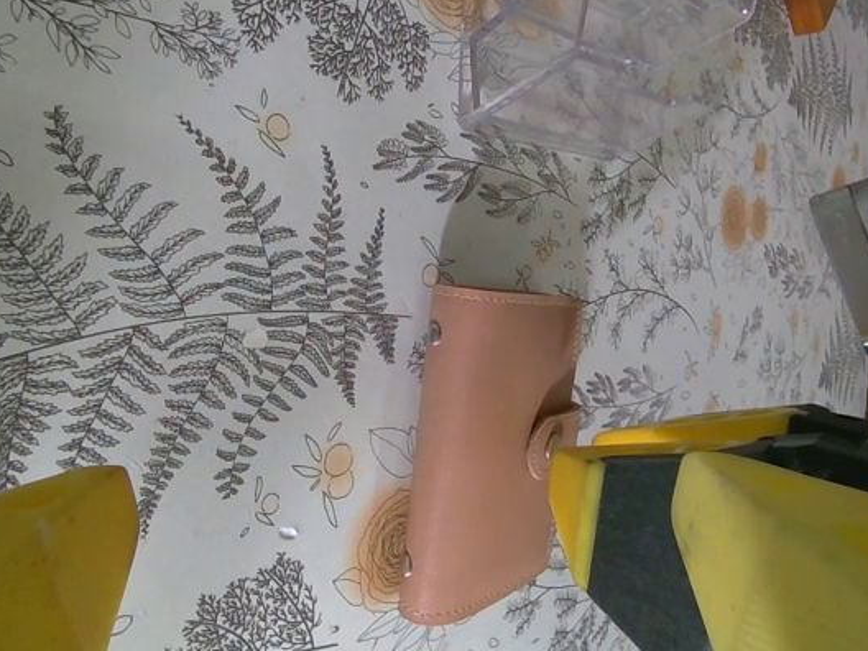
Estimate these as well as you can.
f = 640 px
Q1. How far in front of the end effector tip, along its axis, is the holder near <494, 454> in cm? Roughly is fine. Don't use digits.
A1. nine centimetres

